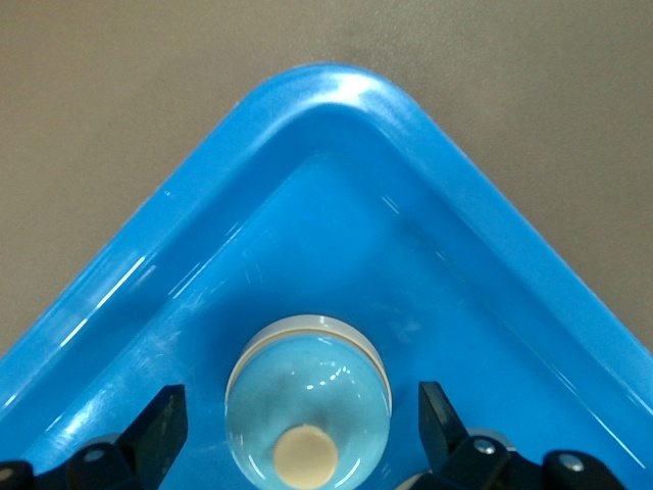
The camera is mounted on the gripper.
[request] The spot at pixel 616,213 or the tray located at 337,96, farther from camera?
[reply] spot at pixel 616,213
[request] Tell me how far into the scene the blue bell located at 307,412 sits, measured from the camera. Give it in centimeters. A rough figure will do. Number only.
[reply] 12
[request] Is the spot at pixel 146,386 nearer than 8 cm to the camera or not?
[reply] Nope
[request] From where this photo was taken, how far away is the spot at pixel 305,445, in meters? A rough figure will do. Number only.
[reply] 0.12
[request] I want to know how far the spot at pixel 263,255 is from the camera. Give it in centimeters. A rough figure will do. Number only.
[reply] 15
